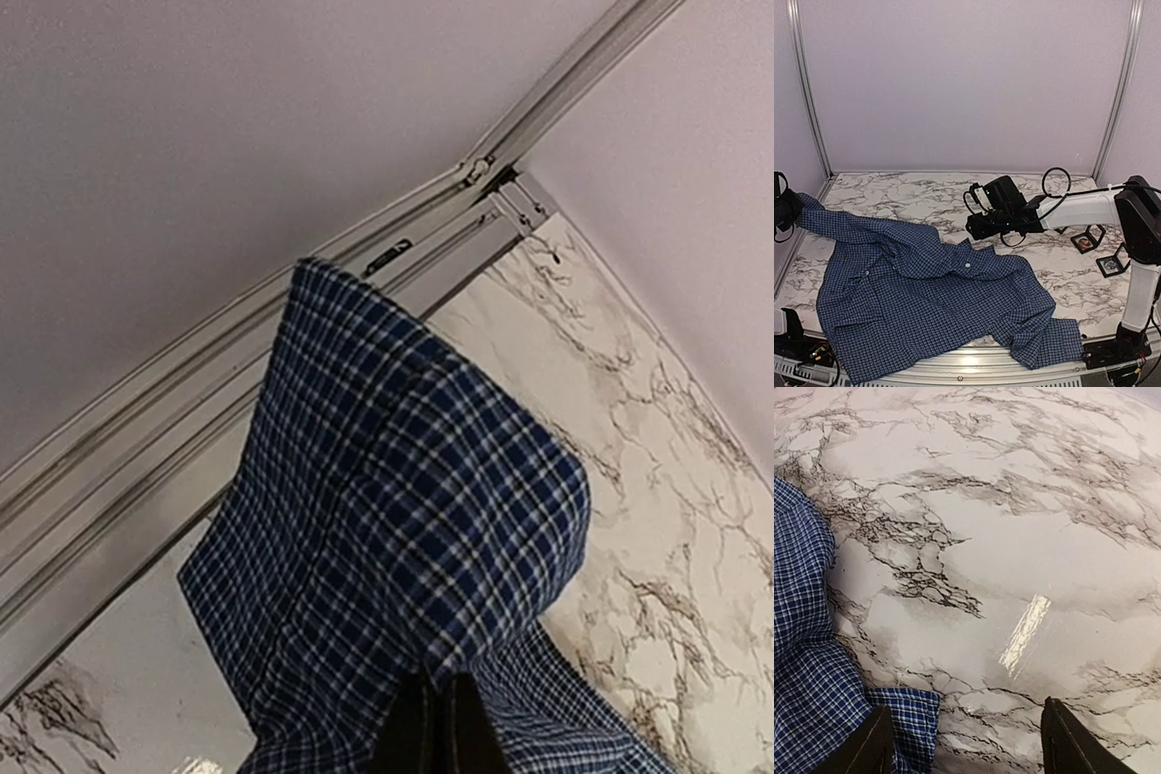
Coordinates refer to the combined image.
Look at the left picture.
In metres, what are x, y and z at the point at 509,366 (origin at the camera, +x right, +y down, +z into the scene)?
(0.076, -0.013, 0.356)

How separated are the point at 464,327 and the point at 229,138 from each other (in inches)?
8.44

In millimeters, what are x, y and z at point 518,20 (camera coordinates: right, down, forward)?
(65, -190, 254)

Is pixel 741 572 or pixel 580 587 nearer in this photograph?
pixel 580 587

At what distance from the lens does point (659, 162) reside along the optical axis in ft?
1.327

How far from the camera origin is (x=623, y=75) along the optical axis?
0.382 m

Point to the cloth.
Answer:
(391,505)

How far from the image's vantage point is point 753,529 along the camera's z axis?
42.6 centimetres

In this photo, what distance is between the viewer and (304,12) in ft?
0.439

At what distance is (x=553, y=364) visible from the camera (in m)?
0.377

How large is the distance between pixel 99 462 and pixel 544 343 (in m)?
0.283

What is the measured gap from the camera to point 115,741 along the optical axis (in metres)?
0.185

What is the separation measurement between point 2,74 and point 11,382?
12.2cm

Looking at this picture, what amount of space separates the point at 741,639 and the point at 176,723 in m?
0.410

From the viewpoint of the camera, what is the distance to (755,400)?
459 mm

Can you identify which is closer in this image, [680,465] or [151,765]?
[151,765]

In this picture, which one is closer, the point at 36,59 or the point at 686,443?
the point at 36,59

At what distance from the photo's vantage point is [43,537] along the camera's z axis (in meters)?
0.209
